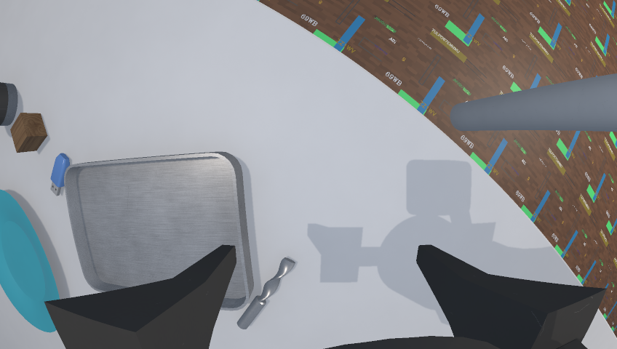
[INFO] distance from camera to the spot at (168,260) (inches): 8.1
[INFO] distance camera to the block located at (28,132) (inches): 6.9
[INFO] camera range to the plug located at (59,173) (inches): 7.6
